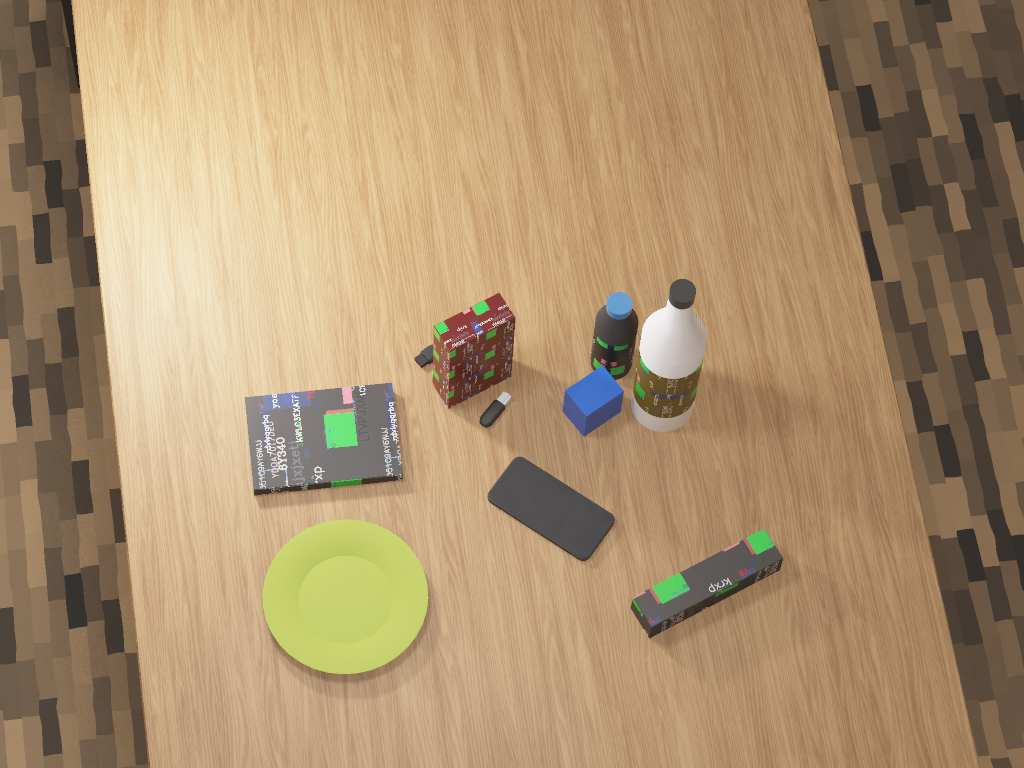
From where this photo was taken, how far away is the plate located at (345, 596) (feet)? Roughly is fine. Digits only. 11
Does the plug located at (425, 356) sit beyond the 8 feet mark from the camera? Return a boolean. True
What's the range from the camera to the block located at (593, 401) (feet)? Roughly is fine. Digits only. 12
From this vantage point, how far off is the box located at (706, 583) (feet)? Roughly is fine. Digits only. 11
Depth of the surface at (550, 36) from the viewer (feet)? Roughly is fine. Digits only. 12
What's the depth to the surface at (585, 305) (feet)? Roughly is fine. Digits only. 12
Give me the direct distance from the plate located at (345, 596) to the plug located at (425, 356). Measure in feet. Roughly is fine. Digits only. 1
